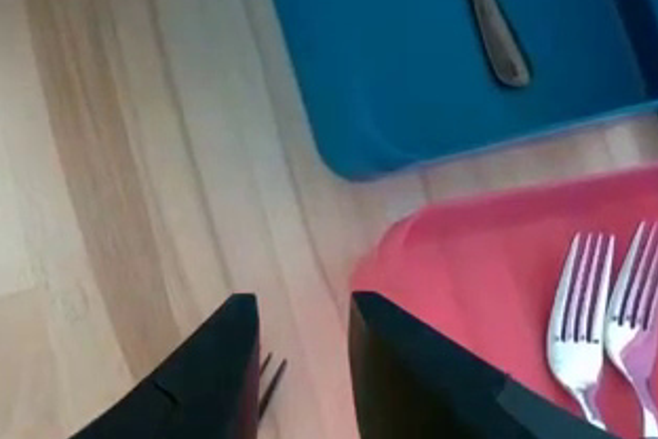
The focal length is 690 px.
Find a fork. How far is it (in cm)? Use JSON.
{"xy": [585, 273], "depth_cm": 29.3}
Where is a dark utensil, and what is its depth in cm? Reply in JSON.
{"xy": [507, 58], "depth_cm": 30.8}
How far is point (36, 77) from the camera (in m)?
0.267
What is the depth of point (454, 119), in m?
0.301
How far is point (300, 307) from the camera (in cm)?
27.0
